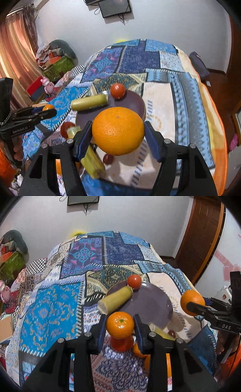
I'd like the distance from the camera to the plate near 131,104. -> 25.5 cm
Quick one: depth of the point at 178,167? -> 10.7 cm
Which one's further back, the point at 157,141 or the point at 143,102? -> the point at 143,102
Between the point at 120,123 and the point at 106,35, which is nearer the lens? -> the point at 120,123
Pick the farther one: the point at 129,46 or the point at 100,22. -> the point at 100,22
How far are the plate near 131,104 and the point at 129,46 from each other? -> 44.6 cm
